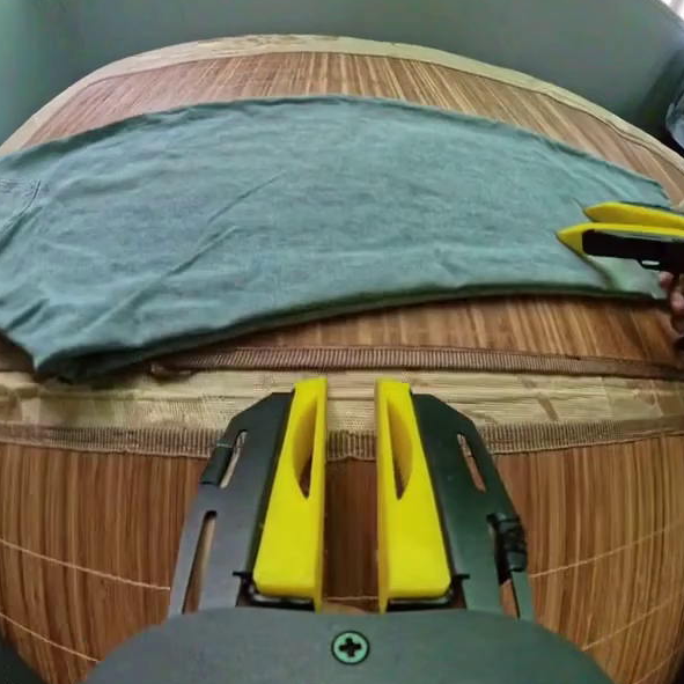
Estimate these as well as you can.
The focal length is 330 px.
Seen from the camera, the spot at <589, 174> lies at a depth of 0.36 m.
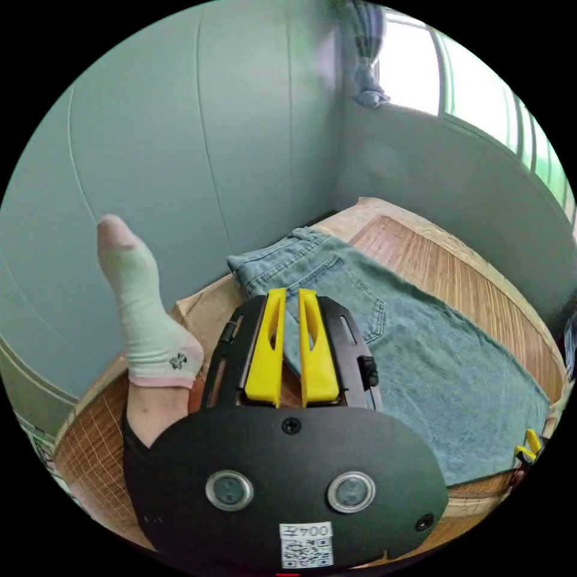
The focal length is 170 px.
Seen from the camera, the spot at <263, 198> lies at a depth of 1.02 m.
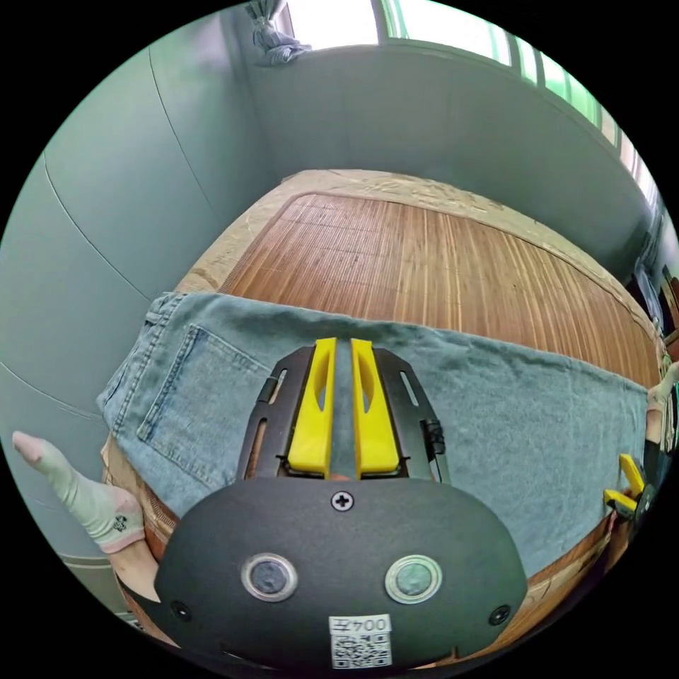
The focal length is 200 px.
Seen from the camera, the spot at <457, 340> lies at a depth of 0.22 m.
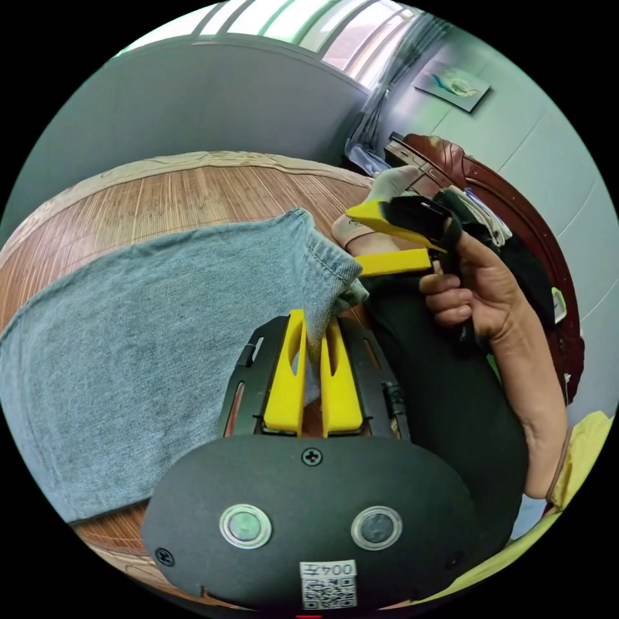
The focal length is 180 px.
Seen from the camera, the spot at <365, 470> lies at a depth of 0.04 m.
